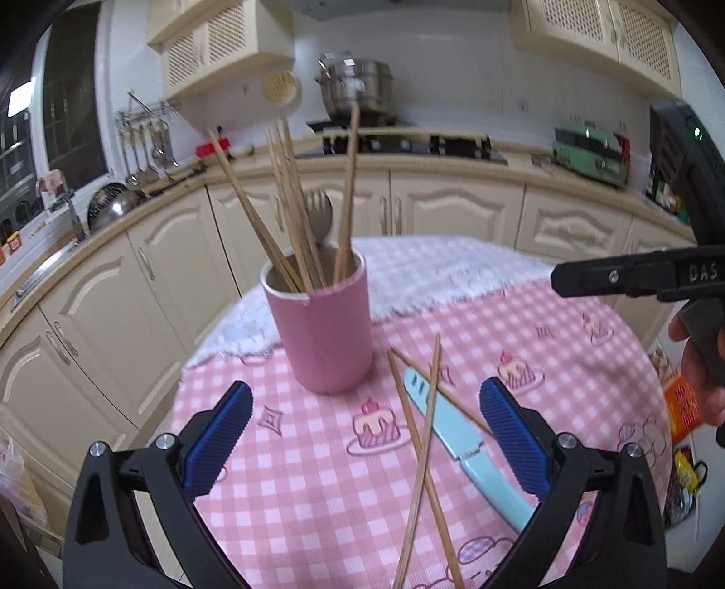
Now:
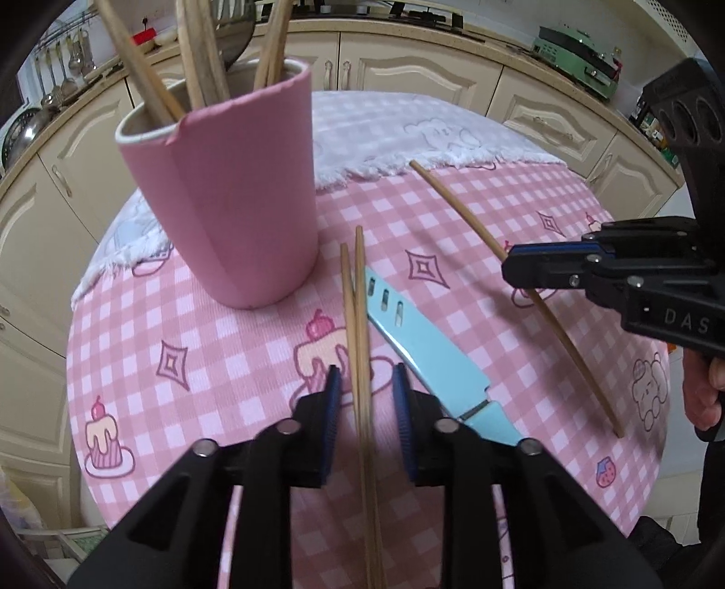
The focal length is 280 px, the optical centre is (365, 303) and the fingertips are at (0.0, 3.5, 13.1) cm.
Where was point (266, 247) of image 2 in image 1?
[343, 359]
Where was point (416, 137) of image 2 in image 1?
[444, 278]
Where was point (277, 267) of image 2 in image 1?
[347, 372]
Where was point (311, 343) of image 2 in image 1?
[364, 415]
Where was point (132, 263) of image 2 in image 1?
[242, 354]
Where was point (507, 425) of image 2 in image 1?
[492, 469]
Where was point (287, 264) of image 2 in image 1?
[353, 369]
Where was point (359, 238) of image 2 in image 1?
[398, 355]
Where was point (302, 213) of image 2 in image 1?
[363, 340]
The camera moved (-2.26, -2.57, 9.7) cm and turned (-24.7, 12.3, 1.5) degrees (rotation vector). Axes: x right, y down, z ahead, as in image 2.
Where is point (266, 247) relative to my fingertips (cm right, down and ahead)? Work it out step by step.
Match in image 1: (343, 359)
Lens distortion: too large to triangulate
Estimated depth ≈ 11.3 cm
Right of the camera ≈ -4.2 cm
Down from the camera ≈ -2.4 cm
From the fingertips = (right, down, depth) − fingertips = (-4.2, -2.4, 11.3) − (0.0, 3.5, 13.1) = (-4.2, -5.9, -1.8) cm
Between the fingers? no
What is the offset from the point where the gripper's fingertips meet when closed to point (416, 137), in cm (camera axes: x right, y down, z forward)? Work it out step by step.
Match in image 1: (444, 278)
Lens distortion: too large to triangulate
Estimated depth ≈ 23.9 cm
Right of the camera ≈ 5.1 cm
Down from the camera ≈ -16.5 cm
From the fingertips = (right, down, depth) − fingertips = (5.1, -16.5, 23.9) − (0.0, 3.5, 13.1) = (5.1, -20.0, 10.8) cm
Between the fingers? no
